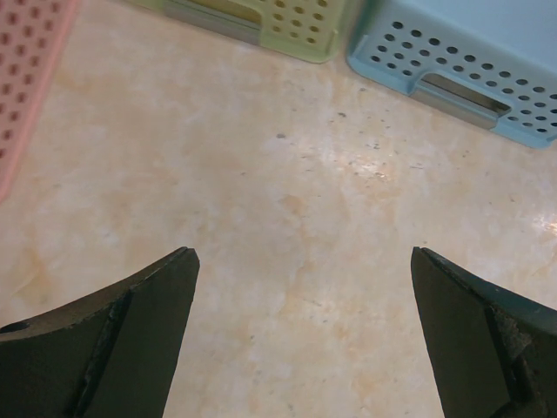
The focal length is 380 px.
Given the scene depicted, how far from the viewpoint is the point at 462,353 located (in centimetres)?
9.8

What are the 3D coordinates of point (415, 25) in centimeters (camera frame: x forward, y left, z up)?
(25.5, -9.6, 12.8)

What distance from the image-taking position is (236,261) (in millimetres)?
308

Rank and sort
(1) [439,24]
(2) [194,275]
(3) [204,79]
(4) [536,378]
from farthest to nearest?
(3) [204,79] > (1) [439,24] > (2) [194,275] > (4) [536,378]

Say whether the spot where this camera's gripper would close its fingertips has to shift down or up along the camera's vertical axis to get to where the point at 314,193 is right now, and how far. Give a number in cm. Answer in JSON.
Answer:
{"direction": "up", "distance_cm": 3.2}

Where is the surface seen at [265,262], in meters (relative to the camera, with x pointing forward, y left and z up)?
(0.309, 0.010, -0.044)

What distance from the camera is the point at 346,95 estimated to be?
323 mm

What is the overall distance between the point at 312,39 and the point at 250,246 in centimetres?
17.4

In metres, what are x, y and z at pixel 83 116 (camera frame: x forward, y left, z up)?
(0.309, 0.155, 0.074)

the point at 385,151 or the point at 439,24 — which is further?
the point at 385,151

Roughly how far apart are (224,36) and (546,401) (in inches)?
12.88

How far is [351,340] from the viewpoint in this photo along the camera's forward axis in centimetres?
30.9

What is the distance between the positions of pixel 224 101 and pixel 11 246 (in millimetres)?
198

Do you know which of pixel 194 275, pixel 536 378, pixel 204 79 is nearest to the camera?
pixel 536 378

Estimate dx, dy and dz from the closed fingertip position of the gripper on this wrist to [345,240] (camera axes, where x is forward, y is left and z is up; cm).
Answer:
(16.5, -4.7, -0.7)

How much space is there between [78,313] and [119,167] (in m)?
0.242

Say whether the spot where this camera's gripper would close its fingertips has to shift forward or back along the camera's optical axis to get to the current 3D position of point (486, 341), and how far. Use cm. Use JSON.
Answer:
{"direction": "back", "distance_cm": 6.4}

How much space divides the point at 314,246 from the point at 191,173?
117mm

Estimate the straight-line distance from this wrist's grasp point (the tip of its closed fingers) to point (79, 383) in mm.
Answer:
89

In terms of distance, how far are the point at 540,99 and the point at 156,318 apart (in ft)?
1.018

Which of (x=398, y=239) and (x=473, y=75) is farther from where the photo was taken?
(x=398, y=239)

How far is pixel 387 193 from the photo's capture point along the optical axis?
0.319 meters

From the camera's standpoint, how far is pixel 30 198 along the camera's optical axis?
302 mm

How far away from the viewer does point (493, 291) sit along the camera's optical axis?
9.3 cm

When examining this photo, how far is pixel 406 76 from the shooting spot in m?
0.313

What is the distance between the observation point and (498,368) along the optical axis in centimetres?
7.9
